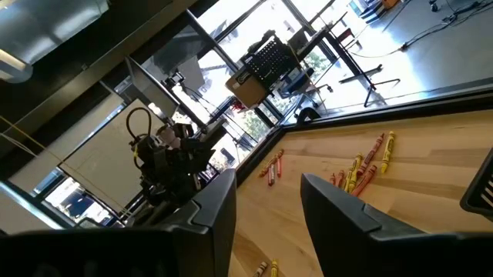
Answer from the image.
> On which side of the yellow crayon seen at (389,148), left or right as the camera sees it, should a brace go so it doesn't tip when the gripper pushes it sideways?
right
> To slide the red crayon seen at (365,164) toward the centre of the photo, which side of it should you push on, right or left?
right
